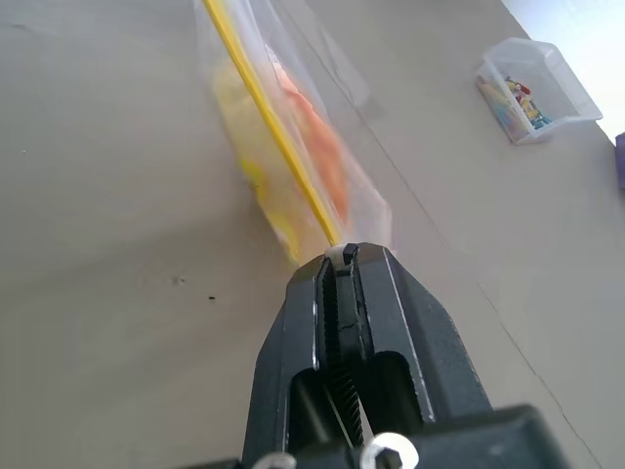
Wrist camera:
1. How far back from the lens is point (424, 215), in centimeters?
About 31.2 centimetres from the camera.
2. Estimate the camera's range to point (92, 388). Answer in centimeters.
I'd say 14.6 centimetres.
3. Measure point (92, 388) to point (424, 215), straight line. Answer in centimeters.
Just about 25.4 centimetres.
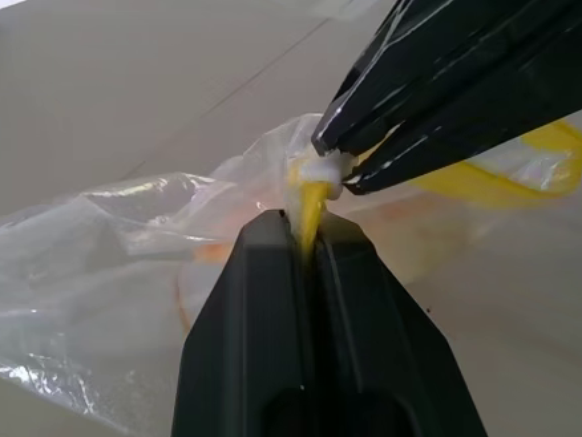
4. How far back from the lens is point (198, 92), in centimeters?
About 42.1 centimetres from the camera.
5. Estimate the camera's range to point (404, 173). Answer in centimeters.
I'd say 9.0 centimetres.
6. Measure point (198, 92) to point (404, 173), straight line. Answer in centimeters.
Just about 35.8 centimetres.
